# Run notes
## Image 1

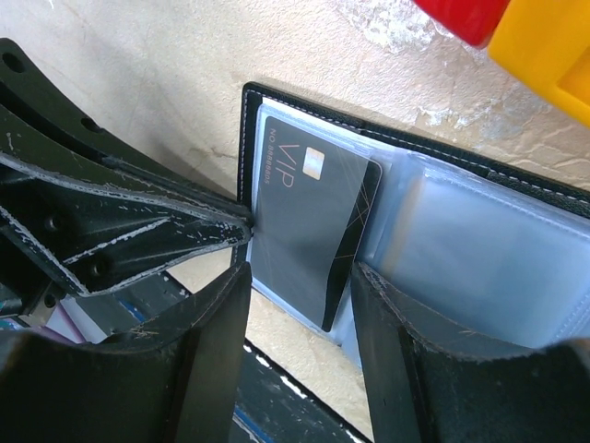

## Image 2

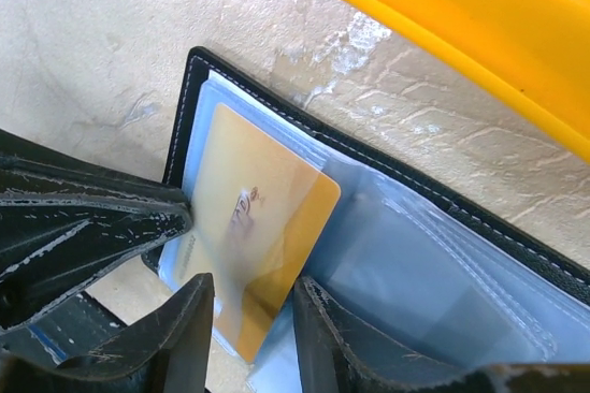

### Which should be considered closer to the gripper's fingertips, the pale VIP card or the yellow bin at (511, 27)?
pale VIP card

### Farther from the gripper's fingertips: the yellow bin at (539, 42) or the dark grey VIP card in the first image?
yellow bin

